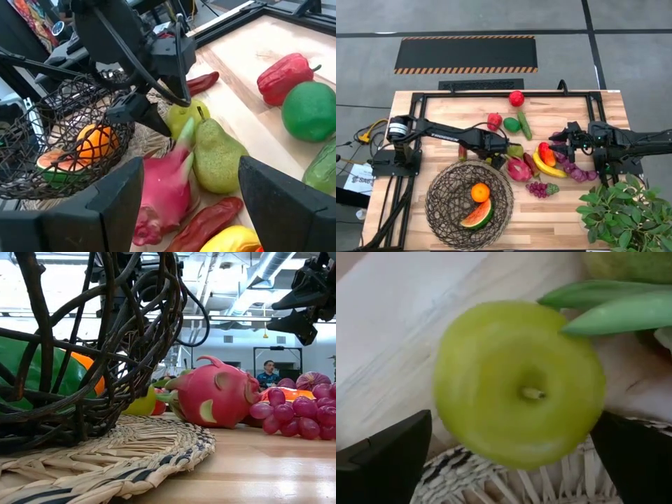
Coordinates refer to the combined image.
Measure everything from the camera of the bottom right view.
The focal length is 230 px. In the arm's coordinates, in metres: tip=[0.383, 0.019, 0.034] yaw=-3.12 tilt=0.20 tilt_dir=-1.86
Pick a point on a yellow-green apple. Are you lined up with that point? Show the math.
Yellow-green apple: pixel (518, 392)
Going straight down, the gripper lands at: (510, 419)
Offset right in the picture ≈ -0.002 m
Offset up in the picture ≈ 0.019 m
Picture right, in the arm's axes = (cos(yaw), sin(yaw)) = (cos(-3.12), sin(-3.12)) = (-1.000, -0.022)
Picture up, in the arm's axes = (-sin(yaw), cos(yaw)) = (0.022, -1.000)
Move = offset right · picture right + offset up · picture up = -0.002 · (-1.000, -0.022) + 0.019 · (0.022, -1.000) = (0.002, -0.019) m
New position = tip + move = (0.383, 0.019) + (0.002, -0.019) = (0.385, 0.000) m
Distance to move = √(0.002² + (-0.019)²) = 0.019 m
Lined up (within 0.02 m)? 0.019 < 0.02, so yes
